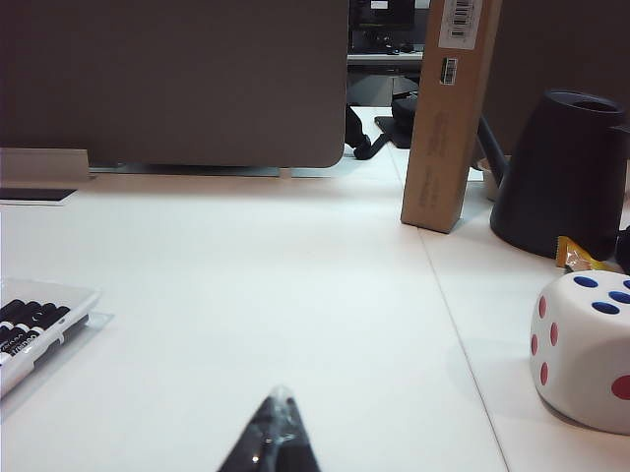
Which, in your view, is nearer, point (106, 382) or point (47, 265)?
point (106, 382)

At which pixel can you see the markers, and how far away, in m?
(21, 330), 0.364 m

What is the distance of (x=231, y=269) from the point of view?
1.635 ft

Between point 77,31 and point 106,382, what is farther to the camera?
point 77,31

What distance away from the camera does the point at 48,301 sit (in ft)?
1.310

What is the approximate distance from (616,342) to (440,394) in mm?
121

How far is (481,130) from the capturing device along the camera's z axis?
2.097 feet

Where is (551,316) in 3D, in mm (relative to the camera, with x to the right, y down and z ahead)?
(161, 57, 314)

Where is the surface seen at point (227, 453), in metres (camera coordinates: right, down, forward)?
(-0.057, 0.134, 0.275)

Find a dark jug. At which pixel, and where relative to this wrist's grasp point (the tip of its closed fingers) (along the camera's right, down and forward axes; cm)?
(561, 172), offset (28.0, -10.7, 41.1)

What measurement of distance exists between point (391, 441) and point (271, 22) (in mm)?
604

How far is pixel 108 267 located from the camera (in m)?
0.499

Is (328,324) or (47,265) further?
(47,265)

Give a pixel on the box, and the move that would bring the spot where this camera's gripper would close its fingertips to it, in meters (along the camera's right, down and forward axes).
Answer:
(74,294), offset (-0.212, 0.017, 0.307)

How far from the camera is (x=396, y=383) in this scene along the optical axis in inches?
13.48

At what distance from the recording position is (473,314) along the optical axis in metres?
0.429

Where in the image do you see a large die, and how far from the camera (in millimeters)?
(586,349), 283 millimeters

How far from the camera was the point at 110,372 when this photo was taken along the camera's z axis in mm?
349

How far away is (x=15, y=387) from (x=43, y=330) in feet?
0.156

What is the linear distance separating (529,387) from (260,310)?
237mm

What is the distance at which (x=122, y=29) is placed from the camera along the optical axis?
2.227ft
